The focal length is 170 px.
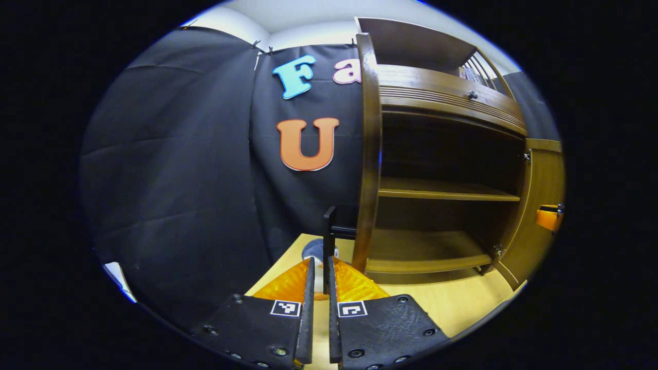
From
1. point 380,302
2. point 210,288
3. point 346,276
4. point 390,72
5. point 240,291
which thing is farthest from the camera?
point 240,291

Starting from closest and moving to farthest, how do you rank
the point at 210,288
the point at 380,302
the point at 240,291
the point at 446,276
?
the point at 380,302
the point at 446,276
the point at 210,288
the point at 240,291

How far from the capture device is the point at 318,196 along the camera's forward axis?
0.83m

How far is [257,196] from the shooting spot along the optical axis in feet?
2.65

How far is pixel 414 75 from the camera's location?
0.26 meters

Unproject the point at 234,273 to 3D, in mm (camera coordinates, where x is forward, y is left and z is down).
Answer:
(630, 479, 507)

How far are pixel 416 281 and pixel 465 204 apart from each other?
1.589ft

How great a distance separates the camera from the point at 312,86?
69.4 centimetres

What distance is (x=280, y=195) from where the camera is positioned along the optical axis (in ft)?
2.72

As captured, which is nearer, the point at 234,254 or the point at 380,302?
the point at 380,302

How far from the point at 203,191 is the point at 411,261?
31.83 inches

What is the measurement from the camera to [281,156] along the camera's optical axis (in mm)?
785

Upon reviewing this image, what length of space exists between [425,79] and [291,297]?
47.4 centimetres

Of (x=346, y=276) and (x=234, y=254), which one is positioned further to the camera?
(x=234, y=254)

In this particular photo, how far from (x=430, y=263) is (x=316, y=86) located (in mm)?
996

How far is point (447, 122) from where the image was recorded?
322 millimetres

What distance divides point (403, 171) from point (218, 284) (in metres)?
1.08

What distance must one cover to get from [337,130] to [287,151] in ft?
0.88

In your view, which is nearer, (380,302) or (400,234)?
(380,302)

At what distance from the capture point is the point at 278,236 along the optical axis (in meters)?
0.92

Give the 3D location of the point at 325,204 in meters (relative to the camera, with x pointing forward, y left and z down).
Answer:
(0.837, 0.013, 0.110)

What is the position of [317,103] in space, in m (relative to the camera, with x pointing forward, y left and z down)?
(0.716, 0.050, -0.461)

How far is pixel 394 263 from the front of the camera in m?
0.44
